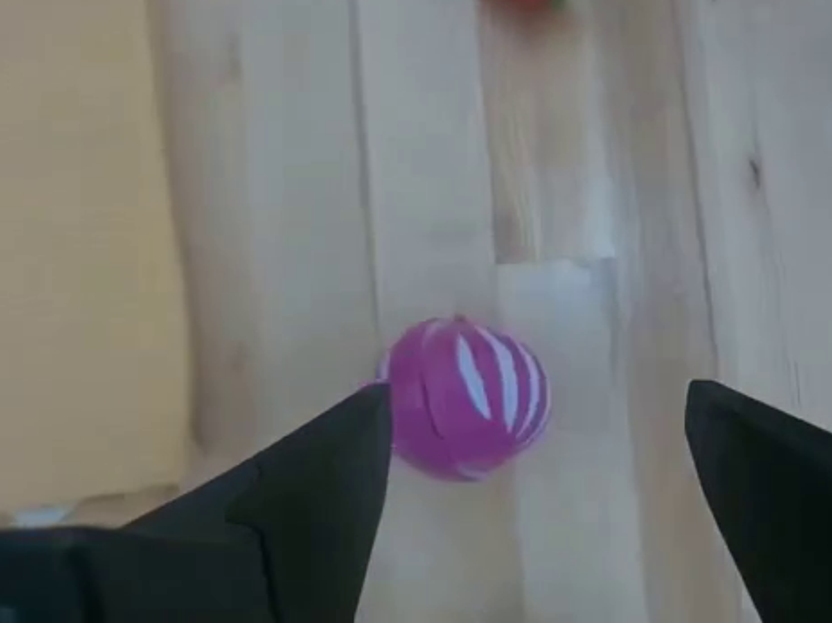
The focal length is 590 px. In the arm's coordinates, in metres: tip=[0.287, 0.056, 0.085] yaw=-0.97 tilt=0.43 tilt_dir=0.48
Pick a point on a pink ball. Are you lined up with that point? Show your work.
Pink ball: pixel (466, 377)
Spot straight below the gripper: (513, 382)
Error right in the image ≈ -0.012 m
Error up in the image ≈ 0.001 m
Image right, in the arm's axes = (cos(yaw), sin(yaw)) = (cos(-0.97), sin(-0.97)) = (0.565, -0.825)
Image up, in the arm's axes = (-sin(yaw), cos(yaw)) = (0.825, 0.565)
Move = error right × image right + error up × image up = -0.012 × (0.565, -0.825) + 0.001 × (0.825, 0.565) = (-0.006, 0.010) m
Goal = tip + move = (0.287, 0.056) + (-0.006, 0.010) = (0.281, 0.066) m
Length of the move = √((-0.006)² + 0.010²) = 0.012 m
Lined up (within 0.02 m)? 0.012 < 0.02, so yes
